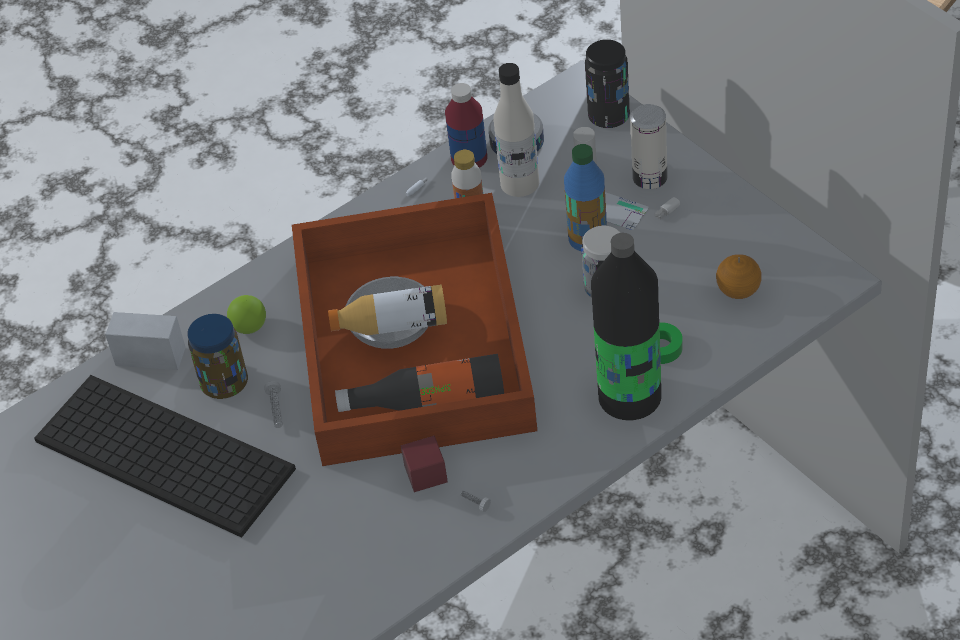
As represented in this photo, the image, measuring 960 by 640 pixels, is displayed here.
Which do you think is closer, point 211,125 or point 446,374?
point 446,374

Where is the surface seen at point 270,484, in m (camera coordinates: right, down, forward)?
(-0.285, 0.224, 2.830)

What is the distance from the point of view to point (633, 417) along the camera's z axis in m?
2.864

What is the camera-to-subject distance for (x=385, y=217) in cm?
307.0

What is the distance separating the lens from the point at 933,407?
12.450 ft

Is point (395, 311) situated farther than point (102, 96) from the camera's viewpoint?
No

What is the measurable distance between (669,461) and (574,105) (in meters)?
0.777

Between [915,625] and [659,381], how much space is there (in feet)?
2.982

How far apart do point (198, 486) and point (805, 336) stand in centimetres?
87.6

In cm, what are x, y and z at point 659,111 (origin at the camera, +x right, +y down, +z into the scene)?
(26.6, -30.9, 308.2)

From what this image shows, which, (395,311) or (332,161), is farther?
(332,161)

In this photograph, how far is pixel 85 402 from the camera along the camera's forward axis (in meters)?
2.952

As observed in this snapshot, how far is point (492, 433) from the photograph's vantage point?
2860mm

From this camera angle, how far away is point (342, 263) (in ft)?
10.207

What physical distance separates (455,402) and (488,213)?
0.359 meters

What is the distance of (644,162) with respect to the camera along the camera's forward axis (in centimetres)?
311.8

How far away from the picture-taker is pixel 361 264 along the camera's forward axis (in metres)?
3.106
